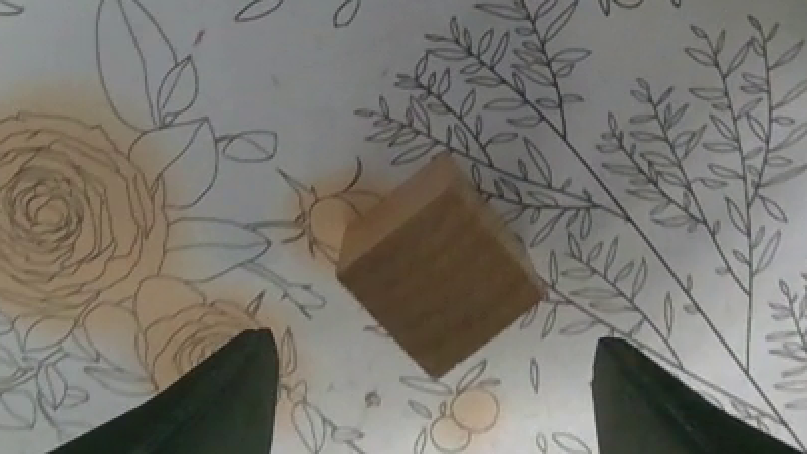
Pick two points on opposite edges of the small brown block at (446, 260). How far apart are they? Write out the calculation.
Physical size ≈ 2.6 cm
Endpoints: (375, 318), (498, 219)
Apparent size = √((498 - 375)² + (318 - 219)²) = 158 px
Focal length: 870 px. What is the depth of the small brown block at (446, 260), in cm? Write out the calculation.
Depth = focal length · physical size / apparent size = 870 · 2.6 / 158 = 14.3 cm
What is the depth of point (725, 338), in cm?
17.3
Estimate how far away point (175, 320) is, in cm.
16.6
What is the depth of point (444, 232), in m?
0.14
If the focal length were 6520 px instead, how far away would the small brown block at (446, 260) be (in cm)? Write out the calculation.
Depth = focal length · physical size / apparent size = 6520 · 2.6 / 158 = 107.3 cm
